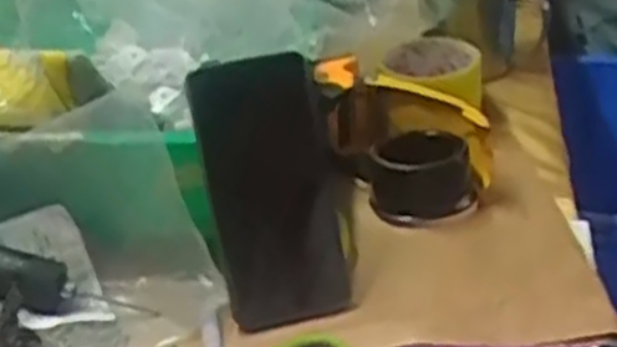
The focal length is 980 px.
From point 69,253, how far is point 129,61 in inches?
12.02

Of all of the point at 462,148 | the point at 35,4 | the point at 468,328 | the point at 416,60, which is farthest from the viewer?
the point at 416,60

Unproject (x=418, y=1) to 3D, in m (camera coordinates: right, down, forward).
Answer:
(0.124, -0.193, 1.122)

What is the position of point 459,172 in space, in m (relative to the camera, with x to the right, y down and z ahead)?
(0.117, -0.001, 0.763)

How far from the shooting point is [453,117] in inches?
31.66

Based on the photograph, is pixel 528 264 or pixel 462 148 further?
pixel 462 148

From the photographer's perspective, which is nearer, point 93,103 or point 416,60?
point 93,103

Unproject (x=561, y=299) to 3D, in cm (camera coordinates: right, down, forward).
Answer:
(16.1, 8.0, 62.7)

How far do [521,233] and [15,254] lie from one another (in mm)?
356

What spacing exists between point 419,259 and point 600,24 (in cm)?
184.1

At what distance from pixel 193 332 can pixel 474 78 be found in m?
0.476

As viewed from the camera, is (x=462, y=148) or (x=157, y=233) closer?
(x=157, y=233)

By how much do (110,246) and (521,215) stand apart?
0.310 metres

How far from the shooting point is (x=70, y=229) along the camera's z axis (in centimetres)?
69.6

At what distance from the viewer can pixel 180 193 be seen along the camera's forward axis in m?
0.660

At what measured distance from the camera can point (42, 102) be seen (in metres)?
0.705

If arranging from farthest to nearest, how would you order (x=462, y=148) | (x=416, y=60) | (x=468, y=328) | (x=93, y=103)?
(x=416, y=60), (x=462, y=148), (x=93, y=103), (x=468, y=328)

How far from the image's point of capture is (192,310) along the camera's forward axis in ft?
2.158

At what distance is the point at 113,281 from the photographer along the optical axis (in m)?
0.702

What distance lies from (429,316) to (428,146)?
7.41 inches

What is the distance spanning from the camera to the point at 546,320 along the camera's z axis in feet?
2.022

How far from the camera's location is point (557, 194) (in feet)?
2.593

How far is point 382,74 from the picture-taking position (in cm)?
91.6
